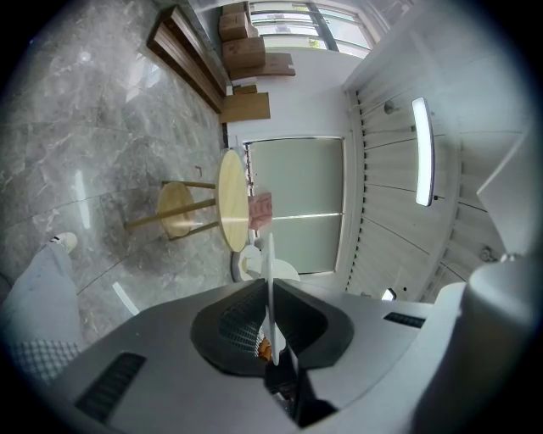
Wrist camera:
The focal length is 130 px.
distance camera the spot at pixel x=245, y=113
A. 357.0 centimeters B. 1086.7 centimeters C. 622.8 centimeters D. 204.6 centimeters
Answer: D
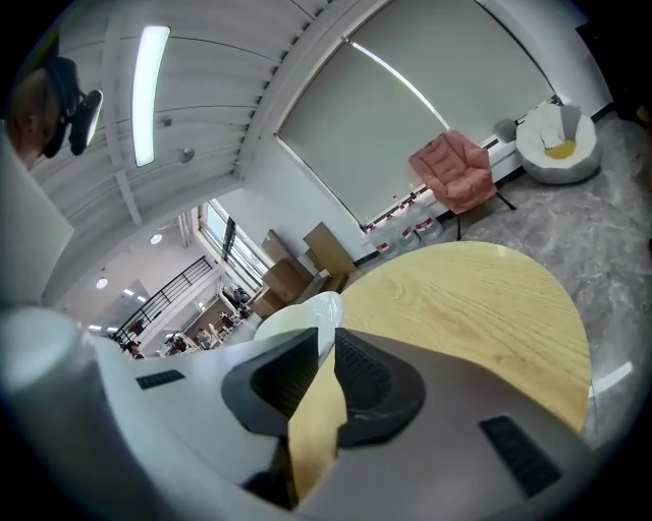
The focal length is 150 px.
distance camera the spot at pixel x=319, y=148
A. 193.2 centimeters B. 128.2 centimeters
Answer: A
